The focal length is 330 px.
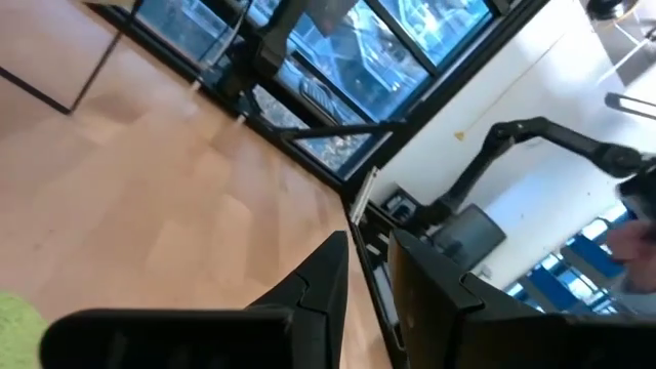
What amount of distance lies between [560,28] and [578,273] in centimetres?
230.9

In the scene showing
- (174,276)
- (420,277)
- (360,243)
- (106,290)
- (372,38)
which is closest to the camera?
(420,277)

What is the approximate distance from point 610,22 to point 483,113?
1.300 meters

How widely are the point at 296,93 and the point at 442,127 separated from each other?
260.6 cm

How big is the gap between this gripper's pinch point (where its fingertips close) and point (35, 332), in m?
0.184

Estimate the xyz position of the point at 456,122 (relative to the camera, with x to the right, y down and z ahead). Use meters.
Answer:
(1.240, -0.655, 3.267)

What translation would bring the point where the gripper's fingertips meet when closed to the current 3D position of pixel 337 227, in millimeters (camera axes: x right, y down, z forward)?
(3, 56, 544)

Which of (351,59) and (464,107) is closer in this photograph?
(351,59)

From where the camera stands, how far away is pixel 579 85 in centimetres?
306.3

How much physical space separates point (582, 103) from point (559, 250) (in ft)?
4.734

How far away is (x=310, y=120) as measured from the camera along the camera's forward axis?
1.045 metres

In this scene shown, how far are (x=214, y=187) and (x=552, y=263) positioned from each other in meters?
3.773

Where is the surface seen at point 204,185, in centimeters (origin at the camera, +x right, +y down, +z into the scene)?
(-16.1, -0.5, 42.2)

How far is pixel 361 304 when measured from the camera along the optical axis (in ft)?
1.608

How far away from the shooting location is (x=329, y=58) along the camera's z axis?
2382 millimetres

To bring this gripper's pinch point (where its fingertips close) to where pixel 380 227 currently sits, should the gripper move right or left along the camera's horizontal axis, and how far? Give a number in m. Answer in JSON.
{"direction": "right", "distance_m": 0.119}

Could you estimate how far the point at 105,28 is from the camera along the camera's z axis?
54.0cm

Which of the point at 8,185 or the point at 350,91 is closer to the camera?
the point at 8,185

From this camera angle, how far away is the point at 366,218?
0.856 m

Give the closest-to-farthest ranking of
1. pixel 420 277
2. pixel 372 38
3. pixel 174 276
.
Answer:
pixel 420 277 < pixel 174 276 < pixel 372 38

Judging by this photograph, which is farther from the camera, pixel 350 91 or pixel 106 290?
pixel 350 91

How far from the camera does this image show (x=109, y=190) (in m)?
0.301

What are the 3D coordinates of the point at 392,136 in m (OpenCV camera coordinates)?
(0.143, -0.121, 0.776)

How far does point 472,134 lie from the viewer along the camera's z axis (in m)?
3.270

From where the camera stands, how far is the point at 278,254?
1.405 ft

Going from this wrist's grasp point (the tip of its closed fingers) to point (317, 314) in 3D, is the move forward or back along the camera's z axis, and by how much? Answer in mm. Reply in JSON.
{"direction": "back", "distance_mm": 55}

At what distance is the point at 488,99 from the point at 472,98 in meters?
0.154
